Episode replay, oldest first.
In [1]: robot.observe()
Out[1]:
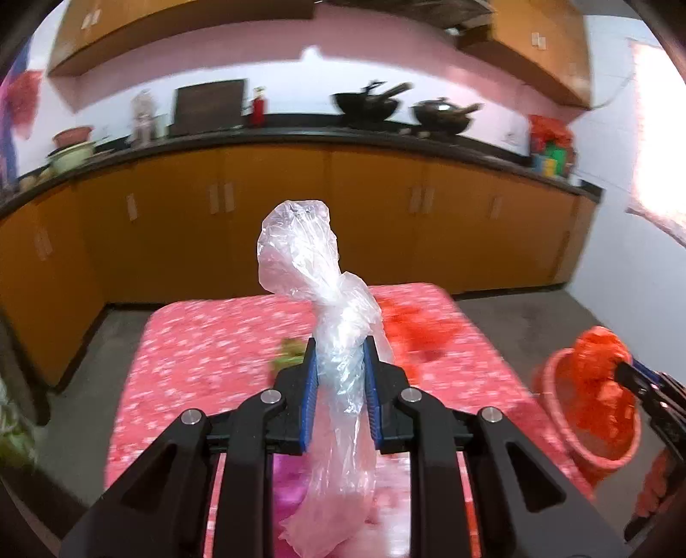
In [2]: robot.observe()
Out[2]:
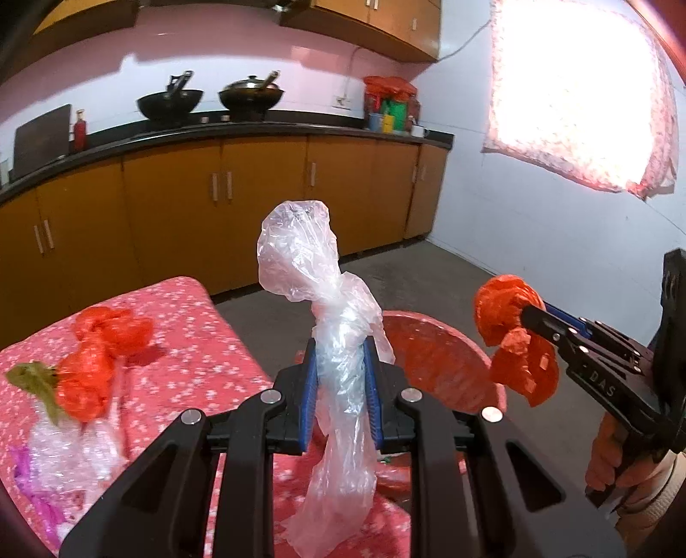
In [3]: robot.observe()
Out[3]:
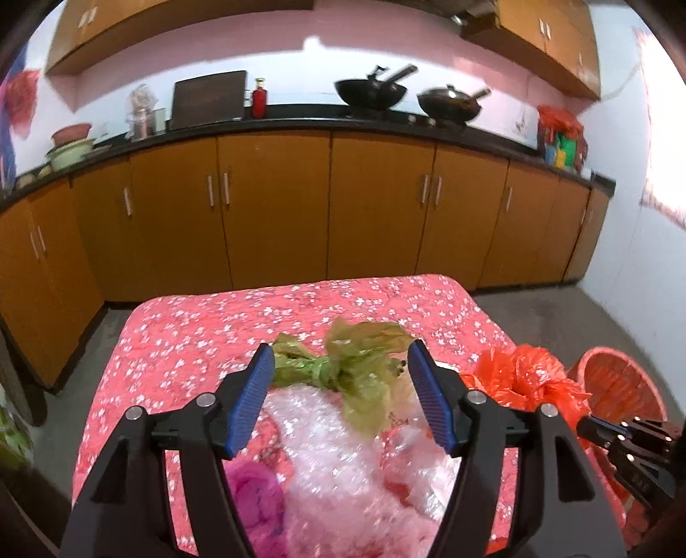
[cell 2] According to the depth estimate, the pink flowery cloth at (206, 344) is 12.4 inches from the camera.
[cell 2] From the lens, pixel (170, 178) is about 28.9 inches away.
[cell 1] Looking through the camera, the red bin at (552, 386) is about 11.4 inches away.
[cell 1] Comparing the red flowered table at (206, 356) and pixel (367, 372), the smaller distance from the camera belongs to pixel (367, 372).
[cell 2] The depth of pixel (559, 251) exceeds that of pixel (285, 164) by 9.0 inches.
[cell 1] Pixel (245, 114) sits 44.9 inches from the camera.
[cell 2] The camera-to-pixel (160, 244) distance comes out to 32.2 inches.
